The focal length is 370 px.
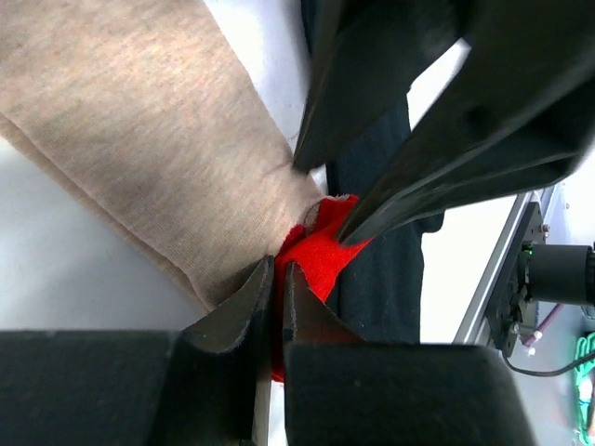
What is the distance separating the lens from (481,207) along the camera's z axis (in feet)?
1.125

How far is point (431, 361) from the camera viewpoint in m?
0.032

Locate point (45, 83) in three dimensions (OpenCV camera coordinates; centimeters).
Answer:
(-6.9, -3.9, 9.9)

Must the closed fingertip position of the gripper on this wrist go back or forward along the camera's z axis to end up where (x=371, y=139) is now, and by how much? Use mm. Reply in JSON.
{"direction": "forward", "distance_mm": 57}

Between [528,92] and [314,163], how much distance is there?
0.323ft

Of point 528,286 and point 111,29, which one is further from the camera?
point 528,286

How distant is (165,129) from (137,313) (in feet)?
0.205

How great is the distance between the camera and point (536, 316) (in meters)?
0.441

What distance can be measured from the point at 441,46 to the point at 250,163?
0.270 feet

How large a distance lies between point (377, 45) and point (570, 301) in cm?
38.1

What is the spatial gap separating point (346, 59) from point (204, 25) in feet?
0.202

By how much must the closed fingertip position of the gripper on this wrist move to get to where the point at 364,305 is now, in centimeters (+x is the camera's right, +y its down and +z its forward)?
(4.3, 2.5, 4.7)

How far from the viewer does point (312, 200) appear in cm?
16.8

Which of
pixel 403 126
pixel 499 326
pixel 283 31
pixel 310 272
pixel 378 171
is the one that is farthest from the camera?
pixel 499 326

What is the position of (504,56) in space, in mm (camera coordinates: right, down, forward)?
(37, -30, 64)

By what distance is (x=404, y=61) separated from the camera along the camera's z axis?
4.95 inches

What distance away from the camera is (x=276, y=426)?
0.069 m

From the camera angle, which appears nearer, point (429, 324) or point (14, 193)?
point (14, 193)

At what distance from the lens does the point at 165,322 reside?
0.419ft

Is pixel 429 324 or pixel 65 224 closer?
pixel 65 224

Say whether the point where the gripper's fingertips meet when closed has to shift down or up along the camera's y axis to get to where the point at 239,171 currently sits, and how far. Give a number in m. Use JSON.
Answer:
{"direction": "up", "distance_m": 0.039}

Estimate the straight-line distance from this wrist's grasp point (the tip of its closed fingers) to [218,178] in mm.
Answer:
44

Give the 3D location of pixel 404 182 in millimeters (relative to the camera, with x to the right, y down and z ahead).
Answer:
(31, -12, 103)

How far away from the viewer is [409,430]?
2.8 centimetres

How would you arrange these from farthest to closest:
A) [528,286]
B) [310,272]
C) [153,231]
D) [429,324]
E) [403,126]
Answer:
[528,286] > [429,324] > [403,126] > [310,272] > [153,231]

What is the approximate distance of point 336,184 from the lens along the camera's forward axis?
0.619ft

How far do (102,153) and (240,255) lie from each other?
0.059 metres
